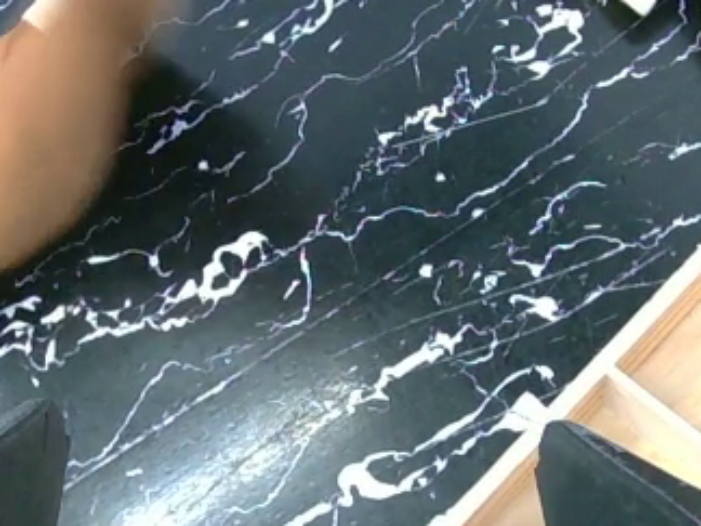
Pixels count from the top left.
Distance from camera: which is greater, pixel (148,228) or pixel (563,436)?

Pixel (148,228)

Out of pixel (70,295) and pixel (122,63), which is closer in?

Pixel (122,63)

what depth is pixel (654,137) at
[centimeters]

Roughly 39.8 centimeters

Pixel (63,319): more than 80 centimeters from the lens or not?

No

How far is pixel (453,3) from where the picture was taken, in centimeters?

Roughly 45.6 centimeters

